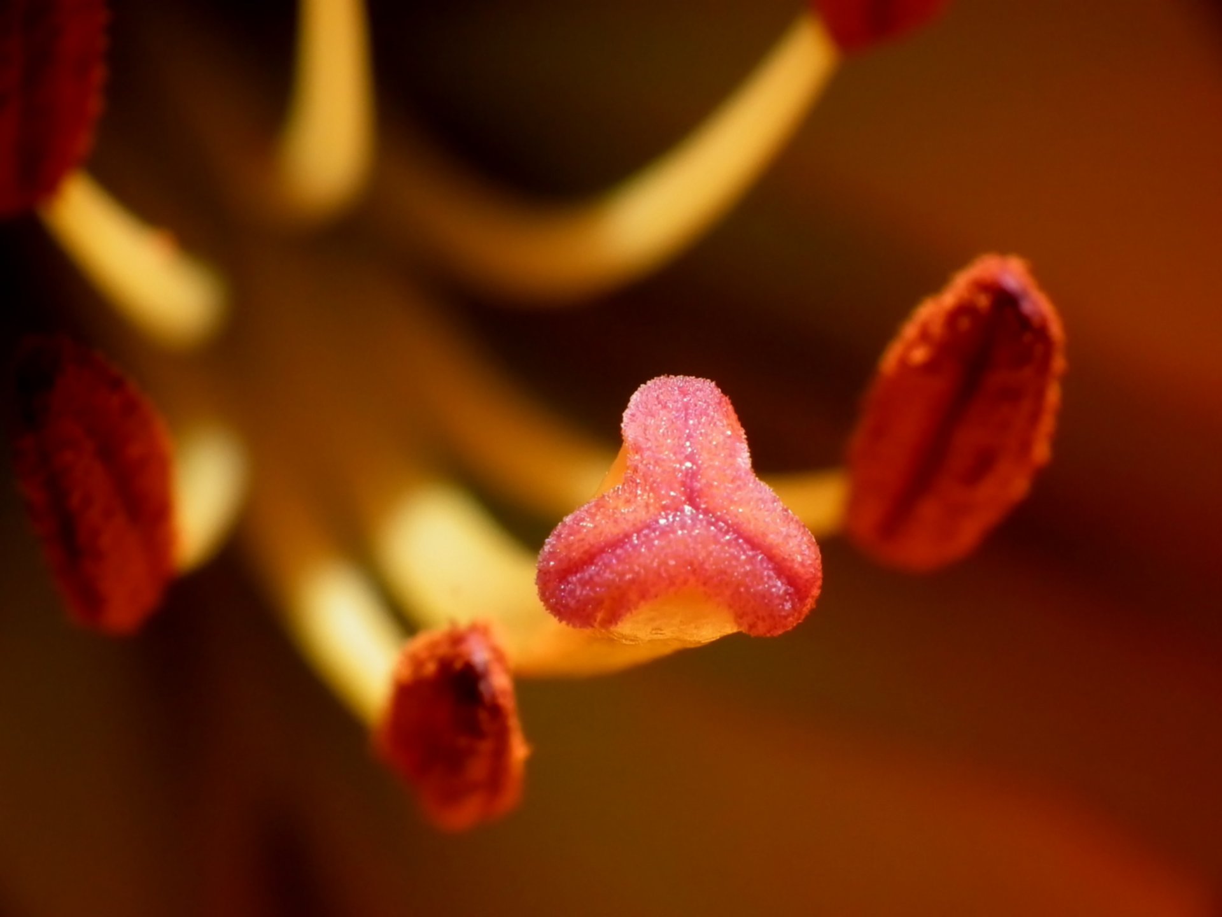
[request] Could you estimate how far the yellow filament at pixel 629,207 is from the camera? [mm] Number only.
[reply] 90
[request] Estimate the distance between the camera and the flower reproductive part at pixel 957,418. [mm] Number only.
[reply] 81
